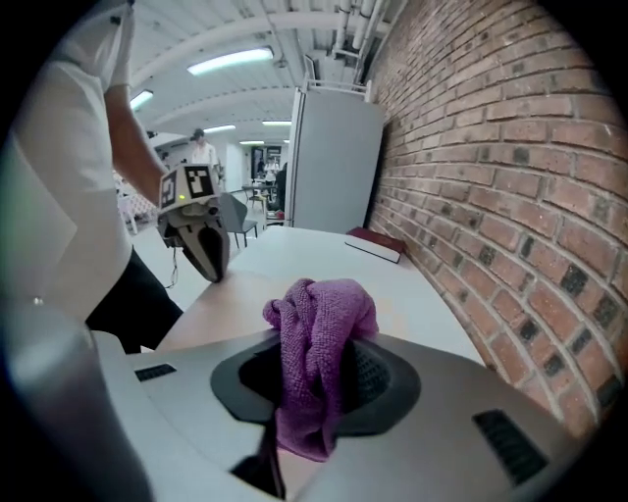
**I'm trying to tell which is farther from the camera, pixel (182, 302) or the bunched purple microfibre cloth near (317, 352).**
pixel (182, 302)

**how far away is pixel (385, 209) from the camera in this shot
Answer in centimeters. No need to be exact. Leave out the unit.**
83

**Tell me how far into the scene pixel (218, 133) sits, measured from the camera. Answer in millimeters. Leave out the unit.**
3578

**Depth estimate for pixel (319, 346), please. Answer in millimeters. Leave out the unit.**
70

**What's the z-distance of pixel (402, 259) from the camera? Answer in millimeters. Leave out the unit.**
540

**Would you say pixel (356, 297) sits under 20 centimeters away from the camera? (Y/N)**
Y

